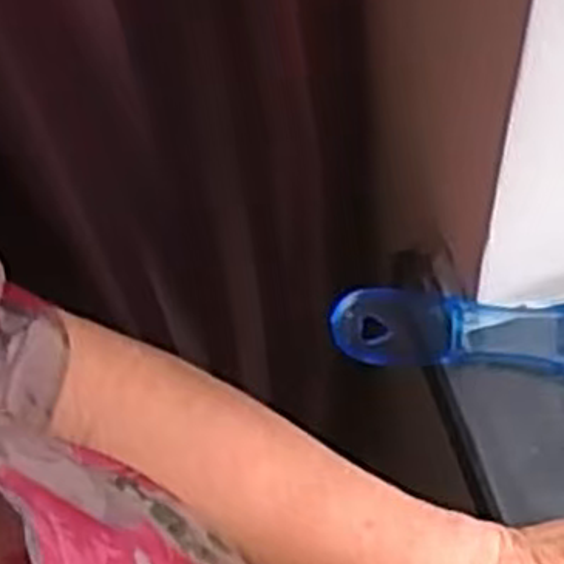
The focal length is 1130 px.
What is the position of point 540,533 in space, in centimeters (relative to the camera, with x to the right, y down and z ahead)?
(10.4, 10.2, 44.3)

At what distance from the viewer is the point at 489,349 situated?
0.490 meters

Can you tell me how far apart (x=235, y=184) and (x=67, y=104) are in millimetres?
109

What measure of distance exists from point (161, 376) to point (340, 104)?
271 mm

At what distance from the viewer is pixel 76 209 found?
2.376 ft

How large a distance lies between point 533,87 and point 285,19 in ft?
0.917

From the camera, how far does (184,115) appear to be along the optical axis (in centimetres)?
66.8

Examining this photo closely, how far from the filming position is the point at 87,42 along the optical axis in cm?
62.6

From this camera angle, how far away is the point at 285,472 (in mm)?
430

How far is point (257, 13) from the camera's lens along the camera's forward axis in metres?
0.608

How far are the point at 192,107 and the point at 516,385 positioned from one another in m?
0.271

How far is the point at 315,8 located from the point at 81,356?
26.1 centimetres

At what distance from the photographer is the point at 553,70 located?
345 mm

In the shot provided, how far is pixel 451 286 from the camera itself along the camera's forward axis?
514 millimetres

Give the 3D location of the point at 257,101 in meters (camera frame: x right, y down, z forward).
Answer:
(-0.013, -0.102, 0.660)

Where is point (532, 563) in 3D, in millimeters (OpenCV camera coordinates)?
(97, 109, 424)

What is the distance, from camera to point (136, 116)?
0.671 meters
